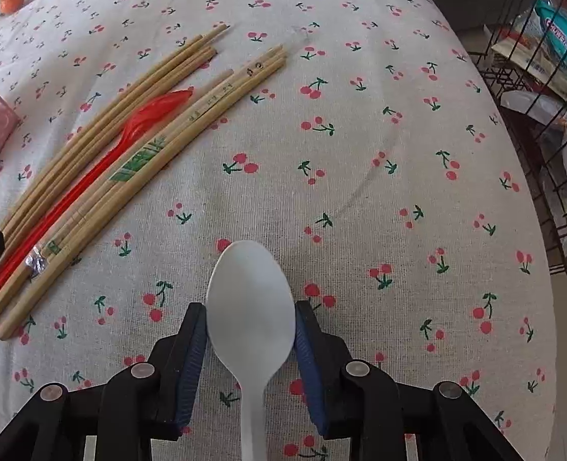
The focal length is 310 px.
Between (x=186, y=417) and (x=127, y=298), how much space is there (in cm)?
7.7

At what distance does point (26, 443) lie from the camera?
0.041 meters

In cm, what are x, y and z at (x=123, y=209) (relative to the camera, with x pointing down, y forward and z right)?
(-1.1, 14.5, -8.1)

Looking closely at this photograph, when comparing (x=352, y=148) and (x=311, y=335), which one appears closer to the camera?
(x=311, y=335)

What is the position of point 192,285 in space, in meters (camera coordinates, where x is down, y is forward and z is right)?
(0.024, 0.131, -0.039)

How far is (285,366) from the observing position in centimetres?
11.9

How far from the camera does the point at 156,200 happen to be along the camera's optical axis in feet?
0.481

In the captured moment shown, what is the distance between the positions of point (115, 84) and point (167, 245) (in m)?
0.132

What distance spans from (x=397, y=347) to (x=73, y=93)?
26.0 cm

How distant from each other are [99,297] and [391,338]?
0.441 ft

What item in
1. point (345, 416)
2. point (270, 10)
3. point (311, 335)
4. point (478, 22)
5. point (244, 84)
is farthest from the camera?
point (478, 22)

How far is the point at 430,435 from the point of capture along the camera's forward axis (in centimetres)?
6.3

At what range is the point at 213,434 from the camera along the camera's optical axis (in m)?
0.108

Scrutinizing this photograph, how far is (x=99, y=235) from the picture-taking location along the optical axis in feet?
0.460

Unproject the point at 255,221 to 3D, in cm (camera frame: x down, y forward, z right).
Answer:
(-0.4, 14.2, -1.3)

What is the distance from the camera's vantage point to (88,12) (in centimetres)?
21.5

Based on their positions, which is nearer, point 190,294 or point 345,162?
point 190,294

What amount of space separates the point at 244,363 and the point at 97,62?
0.776 ft

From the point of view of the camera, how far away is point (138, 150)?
0.489ft

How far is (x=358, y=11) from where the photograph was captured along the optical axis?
19.8cm

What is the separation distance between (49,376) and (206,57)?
21.2cm

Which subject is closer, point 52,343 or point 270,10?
point 52,343

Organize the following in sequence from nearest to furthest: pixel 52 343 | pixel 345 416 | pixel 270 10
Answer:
pixel 345 416
pixel 52 343
pixel 270 10
